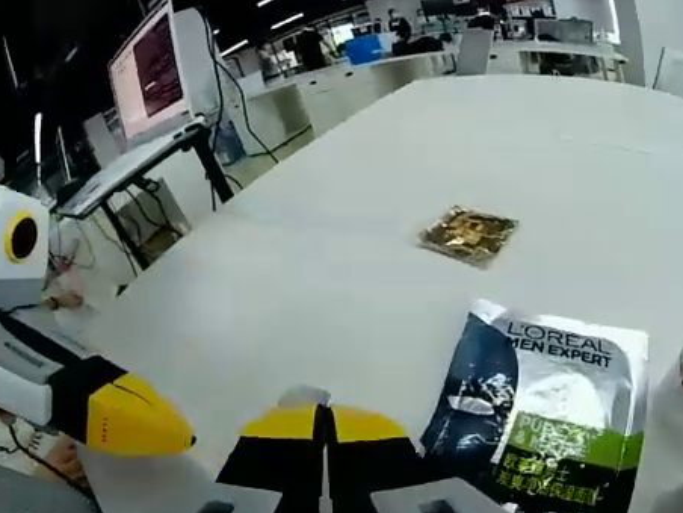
> Depth to point (197, 335), please.
A: 2.6 inches
B: 9.5 inches
C: 18.4 inches
D: 5.0 inches
B
> Give me the range from the camera to point (522, 109).
A: 37.7 inches
B: 18.3 inches
B
> How much distance lies between point (180, 430) and point (197, 335), point to point?
A: 2.6 inches
B: 26.9 inches
C: 12.3 inches
D: 5.6 inches
D
> closer one? point (109, 318) / point (156, 29)
A: point (109, 318)
B: point (156, 29)
A
> is point (461, 180) more distant from the lens than point (180, 430)
A: Yes
B: No
A
> Please tell me the depth of point (431, 165) as seen from the camera.
A: 20.4 inches
B: 14.3 inches
C: 10.1 inches
B
> Can you measure point (431, 165) to point (522, 109)?
A: 6.4 inches
B: 11.2 inches
C: 3.6 inches
B
